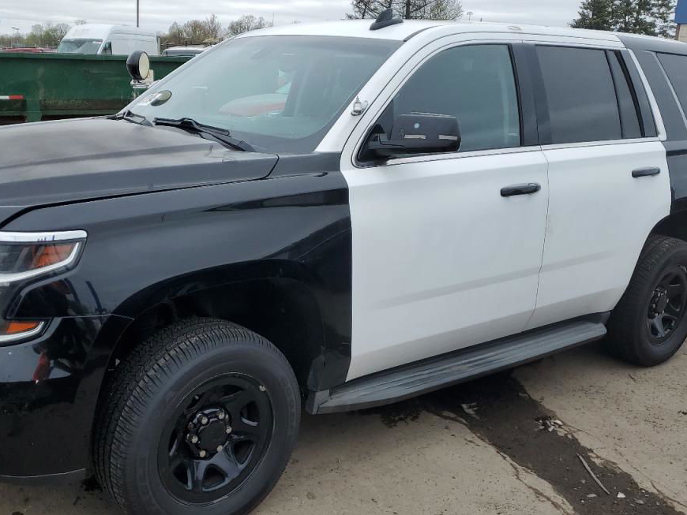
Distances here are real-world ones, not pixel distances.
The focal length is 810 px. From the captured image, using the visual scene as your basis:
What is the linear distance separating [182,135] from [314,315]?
3.21 feet

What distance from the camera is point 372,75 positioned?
3.39 metres

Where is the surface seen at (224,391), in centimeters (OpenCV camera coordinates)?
(-43, 49, 292)

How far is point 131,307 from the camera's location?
255 centimetres

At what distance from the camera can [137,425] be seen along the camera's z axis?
261cm

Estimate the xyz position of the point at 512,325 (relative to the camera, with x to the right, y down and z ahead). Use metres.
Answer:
(0.81, 0.33, 3.99)

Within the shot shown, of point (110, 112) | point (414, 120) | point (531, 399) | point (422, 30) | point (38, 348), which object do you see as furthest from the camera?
point (110, 112)

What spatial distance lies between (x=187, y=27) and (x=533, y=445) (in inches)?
3060

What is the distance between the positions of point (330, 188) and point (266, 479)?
1.14 metres

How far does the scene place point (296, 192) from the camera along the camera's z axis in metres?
2.98

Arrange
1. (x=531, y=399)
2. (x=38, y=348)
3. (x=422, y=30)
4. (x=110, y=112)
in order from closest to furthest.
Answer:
(x=38, y=348), (x=422, y=30), (x=531, y=399), (x=110, y=112)

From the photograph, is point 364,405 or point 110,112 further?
point 110,112

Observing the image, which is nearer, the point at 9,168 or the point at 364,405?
the point at 9,168

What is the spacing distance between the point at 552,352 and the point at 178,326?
207 cm

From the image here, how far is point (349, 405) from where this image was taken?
3307 mm

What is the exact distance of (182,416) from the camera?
2810mm

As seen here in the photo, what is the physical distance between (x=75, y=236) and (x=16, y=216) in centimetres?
19

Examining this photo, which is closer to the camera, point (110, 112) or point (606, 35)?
point (606, 35)

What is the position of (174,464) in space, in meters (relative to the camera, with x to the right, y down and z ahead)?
(-0.60, 0.73, 2.83)

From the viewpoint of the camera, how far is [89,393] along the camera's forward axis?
2.52 m

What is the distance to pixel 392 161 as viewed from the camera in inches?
130

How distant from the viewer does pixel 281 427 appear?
3063mm

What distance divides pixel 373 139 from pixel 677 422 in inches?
92.9
